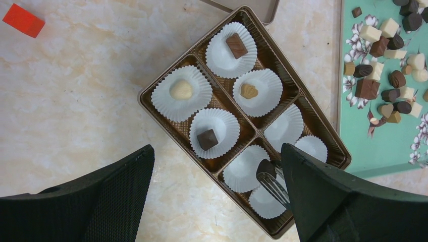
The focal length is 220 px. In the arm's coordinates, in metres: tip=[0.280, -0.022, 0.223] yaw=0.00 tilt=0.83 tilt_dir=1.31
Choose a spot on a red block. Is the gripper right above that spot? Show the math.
Red block: pixel (23, 20)
Going straight down, the gripper lands at: (182, 124)
Error right in the image ≈ -0.191 m
Error up in the image ≈ 0.129 m
Image right, in the arm's axes = (cos(yaw), sin(yaw)) = (cos(0.00), sin(0.00)) = (1.000, 0.000)
Image up, in the arm's axes = (-sin(yaw), cos(yaw)) = (0.000, 1.000)
Move = error right × image right + error up × image up = -0.191 × (1.000, 0.000) + 0.129 × (0.000, 1.000) = (-0.191, 0.129) m
Target = tip + move = (0.280, -0.022) + (-0.191, 0.129) = (0.089, 0.107) m
Length of the move = √((-0.191)² + 0.129²) = 0.230 m
Lined up (within 0.02 m)? 0.230 ≥ 0.02, so no
